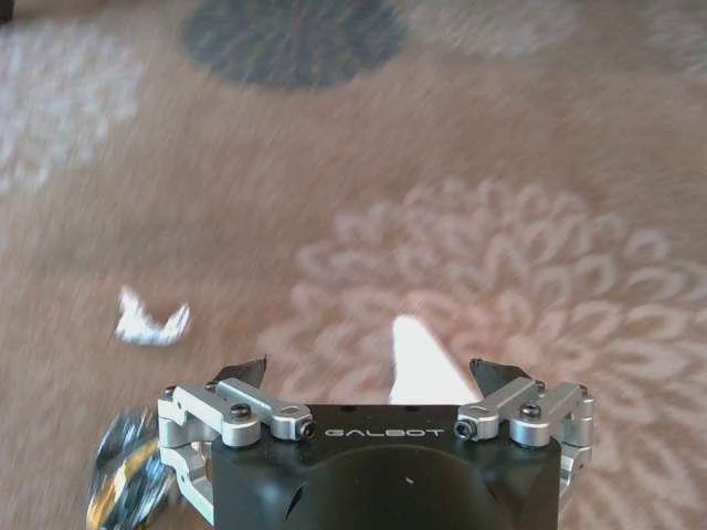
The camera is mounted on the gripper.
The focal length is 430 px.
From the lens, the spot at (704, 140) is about 0.55 m away.
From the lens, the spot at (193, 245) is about 0.45 m away.
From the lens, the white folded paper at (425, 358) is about 0.36 m away.
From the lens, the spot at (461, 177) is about 0.51 m away.
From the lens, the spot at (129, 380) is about 0.37 m away.
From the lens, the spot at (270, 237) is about 0.46 m away.
